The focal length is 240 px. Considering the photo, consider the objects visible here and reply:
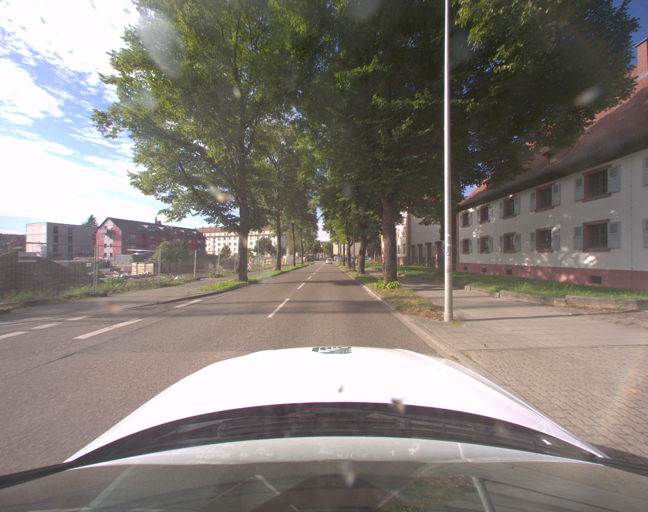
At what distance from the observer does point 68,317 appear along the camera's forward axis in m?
6.53

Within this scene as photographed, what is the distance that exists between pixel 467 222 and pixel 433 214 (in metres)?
12.2

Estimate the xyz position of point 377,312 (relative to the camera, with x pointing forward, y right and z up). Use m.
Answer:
(7.06, 1.41, -1.66)

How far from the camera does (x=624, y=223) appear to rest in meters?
12.4

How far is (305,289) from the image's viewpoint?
12114 millimetres

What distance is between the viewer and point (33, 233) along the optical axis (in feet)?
258

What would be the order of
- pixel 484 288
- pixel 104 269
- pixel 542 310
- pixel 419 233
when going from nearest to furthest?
pixel 542 310, pixel 484 288, pixel 419 233, pixel 104 269

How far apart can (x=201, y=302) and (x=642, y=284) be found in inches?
785

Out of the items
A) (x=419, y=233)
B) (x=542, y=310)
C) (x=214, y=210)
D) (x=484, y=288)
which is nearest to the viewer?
(x=542, y=310)

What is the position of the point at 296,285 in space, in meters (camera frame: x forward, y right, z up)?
(13.93, -1.83, -1.77)

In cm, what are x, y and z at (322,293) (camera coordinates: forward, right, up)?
(1079, -28, -172)

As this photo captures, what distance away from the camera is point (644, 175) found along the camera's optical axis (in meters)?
11.6

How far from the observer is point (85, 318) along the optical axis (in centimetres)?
647

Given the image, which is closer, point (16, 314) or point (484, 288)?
point (16, 314)

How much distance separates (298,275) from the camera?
23.7m

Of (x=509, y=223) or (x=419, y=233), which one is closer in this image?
(x=509, y=223)

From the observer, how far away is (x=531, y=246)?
1806cm

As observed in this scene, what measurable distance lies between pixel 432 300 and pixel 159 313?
869cm

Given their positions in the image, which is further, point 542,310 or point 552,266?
point 552,266

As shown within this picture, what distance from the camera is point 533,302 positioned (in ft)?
24.8

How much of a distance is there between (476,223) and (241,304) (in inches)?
984

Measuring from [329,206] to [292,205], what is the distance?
15.3 ft

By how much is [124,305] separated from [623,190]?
2290 centimetres
